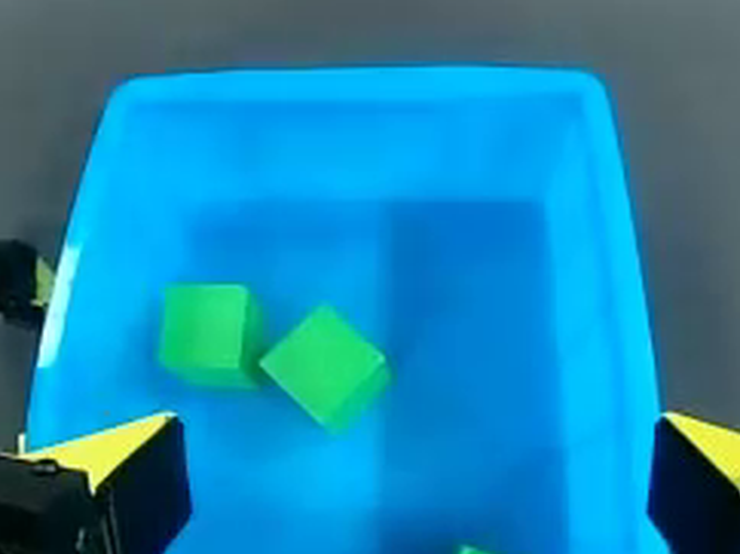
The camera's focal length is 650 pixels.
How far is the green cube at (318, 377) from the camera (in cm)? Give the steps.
Physical span ~ 2.9 cm
Opposite edges: (296, 402), (359, 335)
Span in pixels = sqrt((359 - 296)**2 + (402 - 335)**2) = 92 px
Depth = focal length * physical span / span in pixels = 650 * 2.9 / 92 = 20.5 cm
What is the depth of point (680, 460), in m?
0.10
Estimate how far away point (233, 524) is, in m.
0.20
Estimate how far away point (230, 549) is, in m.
0.19
